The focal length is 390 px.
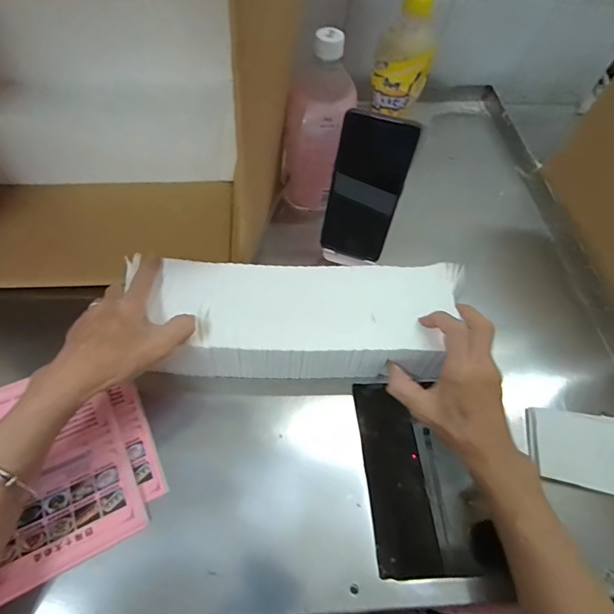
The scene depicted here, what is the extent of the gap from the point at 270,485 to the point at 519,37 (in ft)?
2.47

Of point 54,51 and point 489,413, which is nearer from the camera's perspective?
point 489,413

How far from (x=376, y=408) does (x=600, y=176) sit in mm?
649

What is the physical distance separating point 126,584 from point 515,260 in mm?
643

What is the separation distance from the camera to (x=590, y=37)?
0.65 m

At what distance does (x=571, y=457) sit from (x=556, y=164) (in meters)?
0.64

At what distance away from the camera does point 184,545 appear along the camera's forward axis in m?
0.45

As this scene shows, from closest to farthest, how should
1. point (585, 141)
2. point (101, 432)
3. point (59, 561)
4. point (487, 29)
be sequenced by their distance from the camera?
1. point (59, 561)
2. point (101, 432)
3. point (487, 29)
4. point (585, 141)

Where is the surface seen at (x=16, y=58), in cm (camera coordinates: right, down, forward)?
(-33.7, -28.6, 43.9)

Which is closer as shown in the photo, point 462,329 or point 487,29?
point 462,329

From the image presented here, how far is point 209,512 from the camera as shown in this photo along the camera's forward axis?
0.47 metres

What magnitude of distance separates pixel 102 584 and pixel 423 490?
390 mm

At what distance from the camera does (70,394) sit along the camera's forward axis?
279 millimetres

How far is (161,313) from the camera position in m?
0.37

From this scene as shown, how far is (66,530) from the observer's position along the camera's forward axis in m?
0.31

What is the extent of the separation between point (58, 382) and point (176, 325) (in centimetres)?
9.9

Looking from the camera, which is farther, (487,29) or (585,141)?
(585,141)

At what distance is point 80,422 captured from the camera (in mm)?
355

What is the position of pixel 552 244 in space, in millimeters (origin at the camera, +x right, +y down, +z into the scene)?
(324, -82, 551)

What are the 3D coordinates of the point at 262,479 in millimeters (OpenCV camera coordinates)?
(-58, 219, 492)

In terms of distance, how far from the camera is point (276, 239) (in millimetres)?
522

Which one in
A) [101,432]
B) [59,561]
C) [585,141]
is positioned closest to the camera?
[59,561]

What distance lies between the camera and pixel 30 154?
0.50 m
